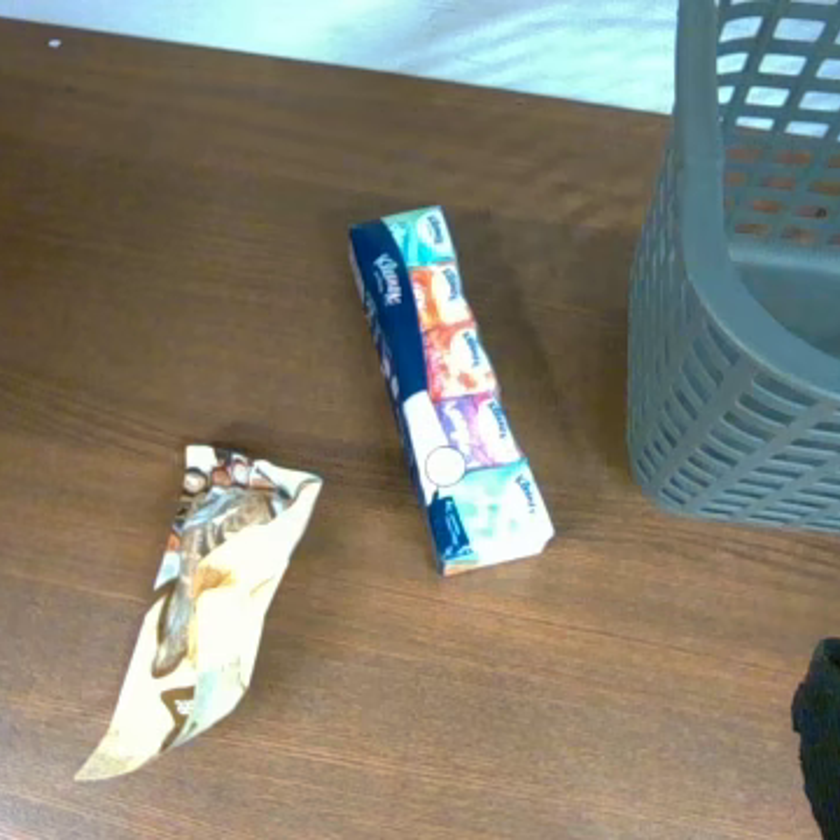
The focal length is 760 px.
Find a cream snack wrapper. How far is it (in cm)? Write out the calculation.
Pixel: (248, 498)
Opposite edges: (155, 755), (256, 461)
Size in the image = sqrt((256 - 155)^2 + (755 - 461)^2) = 311 px
Physical size ≈ 18.1 cm
Distance from the camera = focal length * physical size / size in the image = 760 * 18.1 / 311 = 44.2 cm
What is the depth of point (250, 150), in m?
0.673
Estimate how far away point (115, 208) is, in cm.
64.4
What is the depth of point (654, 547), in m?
0.526
